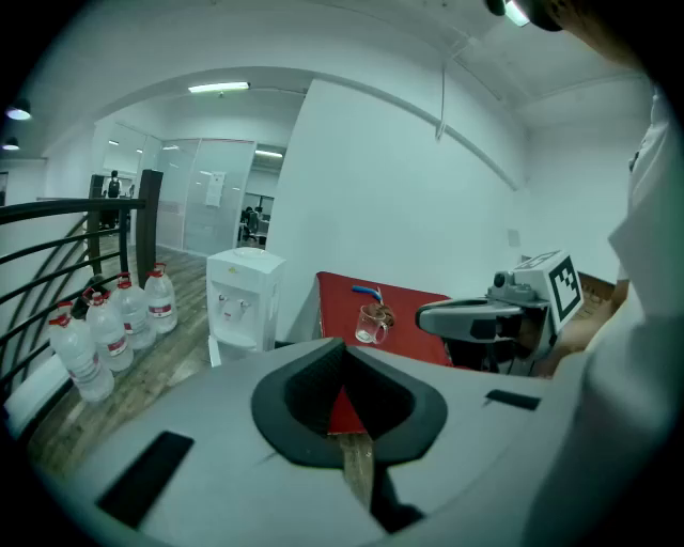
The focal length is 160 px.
which one closer to camera, the dispenser at pixel (245, 299) or pixel (314, 247)?
A. pixel (314, 247)
B. the dispenser at pixel (245, 299)
Answer: B
Say which is nearer to the lens: pixel (285, 253) or pixel (197, 272).
A. pixel (197, 272)
B. pixel (285, 253)
Answer: B
Give the 3D distance separating the dispenser at pixel (245, 299) and pixel (314, 247).
A. 28.7 centimetres
B. 110.8 centimetres
C. 217.7 centimetres
D. 56.4 centimetres
Answer: D
how far away is pixel (262, 160) from pixel (445, 218)
A. 494.0 centimetres
B. 966.3 centimetres
Answer: A
please estimate depth for pixel (262, 160)
A. 380.0 centimetres
B. 755.2 centimetres
Answer: A
